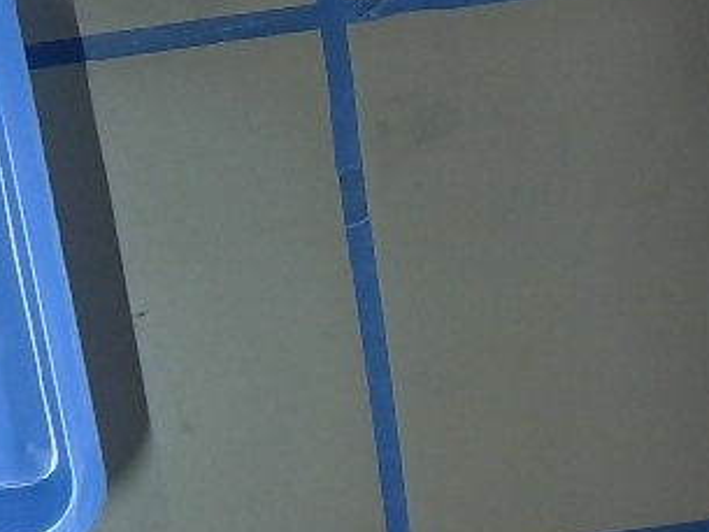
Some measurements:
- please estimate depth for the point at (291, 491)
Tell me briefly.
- From where the picture was taken, the point at (291, 491) is about 46.3 cm away.
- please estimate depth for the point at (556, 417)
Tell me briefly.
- From where the picture was taken, the point at (556, 417) is about 45.9 cm away.
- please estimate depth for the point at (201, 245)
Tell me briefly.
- From where the picture was taken, the point at (201, 245) is about 43.7 cm away.
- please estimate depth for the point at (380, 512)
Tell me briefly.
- From where the picture was taken, the point at (380, 512) is about 46.6 cm away.
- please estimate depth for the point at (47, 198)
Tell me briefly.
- From where the picture was taken, the point at (47, 198) is about 40.1 cm away.
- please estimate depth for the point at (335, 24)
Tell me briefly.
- From where the picture was taken, the point at (335, 24) is about 41.9 cm away.
